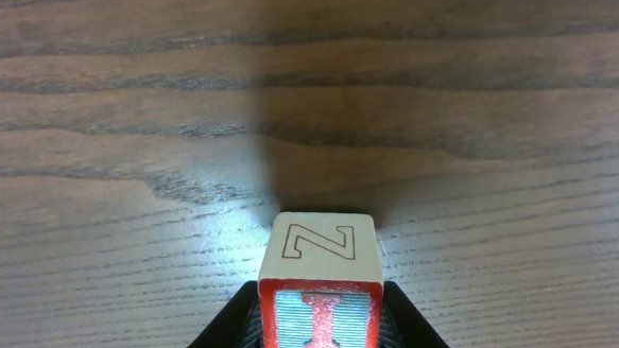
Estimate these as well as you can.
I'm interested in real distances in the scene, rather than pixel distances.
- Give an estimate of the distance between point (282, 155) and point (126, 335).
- approx 9.5 cm
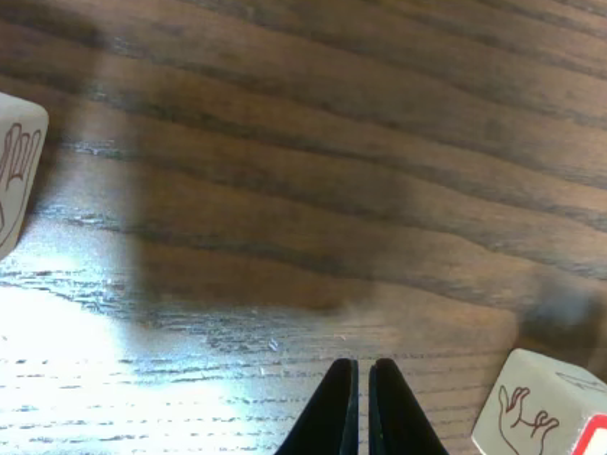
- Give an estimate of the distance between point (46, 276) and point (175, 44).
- approx 5.2 cm
